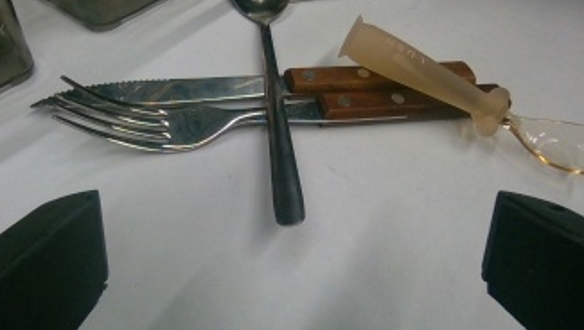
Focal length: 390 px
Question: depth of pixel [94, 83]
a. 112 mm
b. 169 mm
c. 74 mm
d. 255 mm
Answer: b. 169 mm

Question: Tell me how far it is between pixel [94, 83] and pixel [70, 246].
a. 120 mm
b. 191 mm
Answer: a. 120 mm

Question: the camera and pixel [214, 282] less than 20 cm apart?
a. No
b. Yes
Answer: b. Yes

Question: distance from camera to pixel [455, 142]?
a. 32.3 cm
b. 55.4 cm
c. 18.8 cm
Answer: c. 18.8 cm

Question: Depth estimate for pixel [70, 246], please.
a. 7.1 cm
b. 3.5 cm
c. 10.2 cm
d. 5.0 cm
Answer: a. 7.1 cm

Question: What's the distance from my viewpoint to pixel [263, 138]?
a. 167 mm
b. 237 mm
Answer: a. 167 mm

